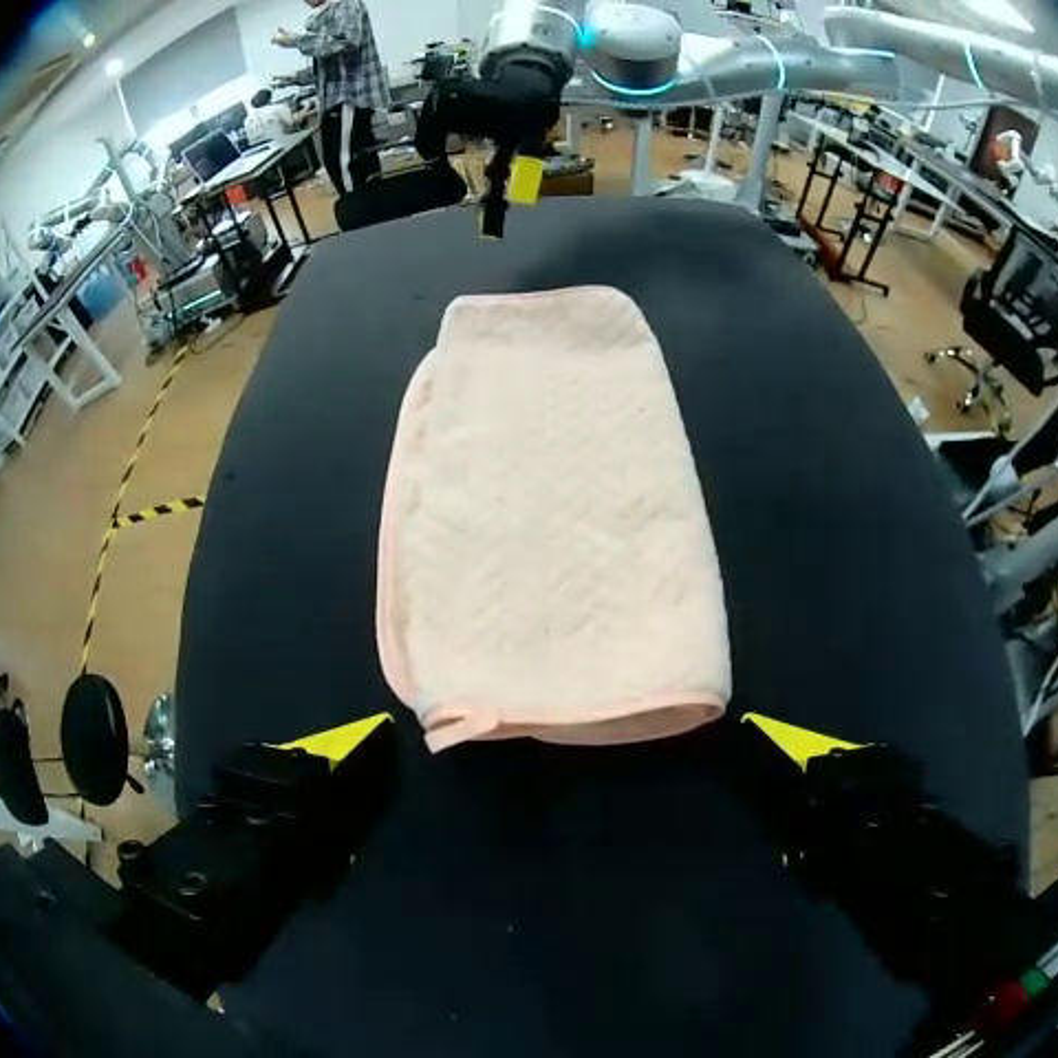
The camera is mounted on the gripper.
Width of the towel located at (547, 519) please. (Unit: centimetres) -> Something like 21.3 cm.
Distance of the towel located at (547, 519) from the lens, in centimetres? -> Approximately 28.3 cm.
